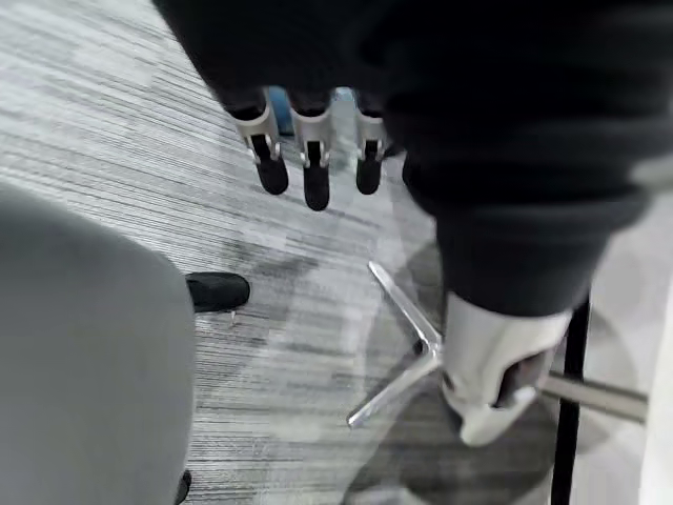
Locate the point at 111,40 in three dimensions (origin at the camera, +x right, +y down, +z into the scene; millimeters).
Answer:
(-375, -352, 511)

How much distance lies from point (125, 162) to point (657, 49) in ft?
2.039

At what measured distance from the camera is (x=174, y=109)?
0.534m

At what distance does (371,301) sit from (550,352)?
1.923 ft

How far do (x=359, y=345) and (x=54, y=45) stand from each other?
703 mm

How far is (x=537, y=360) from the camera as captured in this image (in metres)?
0.062

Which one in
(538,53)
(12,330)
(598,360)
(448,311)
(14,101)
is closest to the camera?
(538,53)

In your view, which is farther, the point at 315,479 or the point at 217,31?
the point at 315,479

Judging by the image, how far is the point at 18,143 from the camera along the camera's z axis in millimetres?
460

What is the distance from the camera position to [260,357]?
1.855ft

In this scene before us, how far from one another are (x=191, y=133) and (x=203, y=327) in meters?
0.328

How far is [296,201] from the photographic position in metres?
0.601

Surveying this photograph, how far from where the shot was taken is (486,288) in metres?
0.056

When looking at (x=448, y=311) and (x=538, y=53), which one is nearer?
(x=538, y=53)

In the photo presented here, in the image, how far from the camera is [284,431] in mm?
575

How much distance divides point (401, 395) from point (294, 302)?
11.62 inches

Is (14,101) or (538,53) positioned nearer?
(538,53)

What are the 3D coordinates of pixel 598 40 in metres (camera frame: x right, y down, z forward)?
(0.028, -0.024, 0.035)

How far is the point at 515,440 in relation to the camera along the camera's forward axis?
76.5 centimetres

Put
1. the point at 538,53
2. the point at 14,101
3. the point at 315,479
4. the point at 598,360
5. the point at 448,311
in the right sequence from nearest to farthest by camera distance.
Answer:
1. the point at 538,53
2. the point at 448,311
3. the point at 14,101
4. the point at 315,479
5. the point at 598,360

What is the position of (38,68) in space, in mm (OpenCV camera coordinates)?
(-465, -289, 476)

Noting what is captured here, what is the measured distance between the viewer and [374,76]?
2.02 inches

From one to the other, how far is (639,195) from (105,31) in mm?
724
